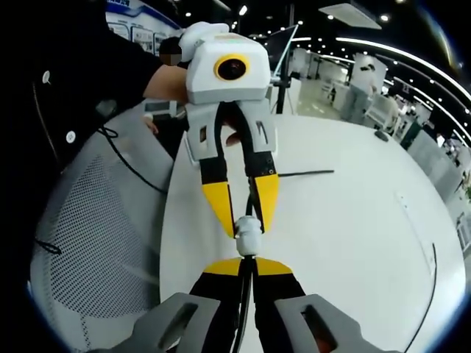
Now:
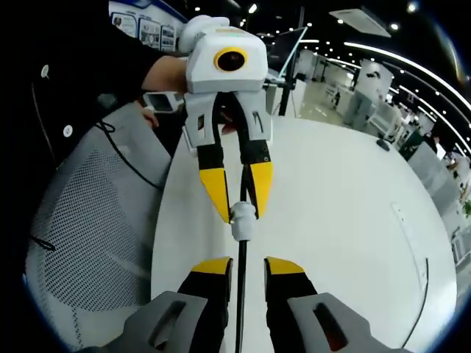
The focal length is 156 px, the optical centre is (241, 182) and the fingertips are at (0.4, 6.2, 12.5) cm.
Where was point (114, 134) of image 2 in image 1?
[116, 139]
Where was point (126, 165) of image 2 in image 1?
[129, 170]
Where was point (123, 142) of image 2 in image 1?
[125, 147]
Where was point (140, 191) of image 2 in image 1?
[143, 195]
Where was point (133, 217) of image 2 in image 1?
[138, 220]
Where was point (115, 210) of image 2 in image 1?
[120, 214]
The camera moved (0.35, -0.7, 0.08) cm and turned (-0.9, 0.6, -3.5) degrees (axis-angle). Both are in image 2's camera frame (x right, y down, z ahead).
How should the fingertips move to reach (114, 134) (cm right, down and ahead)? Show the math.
In image 1: (116, 139)
Lens distortion: too large to triangulate
Depth by eye ≈ 18.4 cm
Right of the camera ≈ -20.9 cm
Down from the camera ≈ -7.9 cm
Offset = (right, down, depth) − fingertips = (-20.9, -7.9, 18.4) − (0.4, 6.2, 12.5) = (-21.3, -14.1, 5.9) cm
Is that point where the fingertips would close? no
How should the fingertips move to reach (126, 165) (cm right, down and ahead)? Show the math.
In image 1: (129, 170)
Lens distortion: too large to triangulate
Depth by eye ≈ 20.8 cm
Right of the camera ≈ -19.3 cm
Down from the camera ≈ -2.7 cm
Offset = (right, down, depth) − fingertips = (-19.3, -2.7, 20.8) − (0.4, 6.2, 12.5) = (-19.7, -8.9, 8.3) cm
Is that point where the fingertips would close? no
